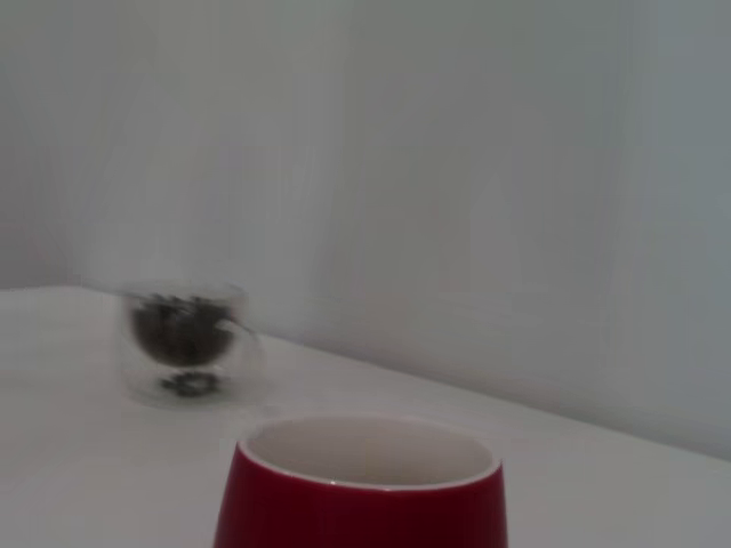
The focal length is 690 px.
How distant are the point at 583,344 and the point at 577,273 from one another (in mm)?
52

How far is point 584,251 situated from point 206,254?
38.8 cm

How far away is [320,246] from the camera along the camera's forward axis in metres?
0.633

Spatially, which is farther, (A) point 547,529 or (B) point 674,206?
(B) point 674,206

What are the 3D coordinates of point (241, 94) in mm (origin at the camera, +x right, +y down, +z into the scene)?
(-125, -172, 660)

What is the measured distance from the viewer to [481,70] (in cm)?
52.7

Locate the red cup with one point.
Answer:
[360, 507]

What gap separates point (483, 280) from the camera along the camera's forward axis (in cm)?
54.7

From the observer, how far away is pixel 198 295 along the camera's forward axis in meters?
0.508

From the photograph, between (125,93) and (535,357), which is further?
(125,93)

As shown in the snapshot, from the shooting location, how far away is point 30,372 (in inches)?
20.14

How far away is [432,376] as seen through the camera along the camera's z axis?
58.1 centimetres

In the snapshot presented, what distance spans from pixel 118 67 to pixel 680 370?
622 mm

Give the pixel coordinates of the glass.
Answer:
[184,344]

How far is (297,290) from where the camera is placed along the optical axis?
654 millimetres

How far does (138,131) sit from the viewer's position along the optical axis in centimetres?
74.3

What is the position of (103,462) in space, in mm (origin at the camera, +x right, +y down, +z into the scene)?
(-143, 100, 371)

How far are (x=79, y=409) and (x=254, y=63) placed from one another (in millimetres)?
354
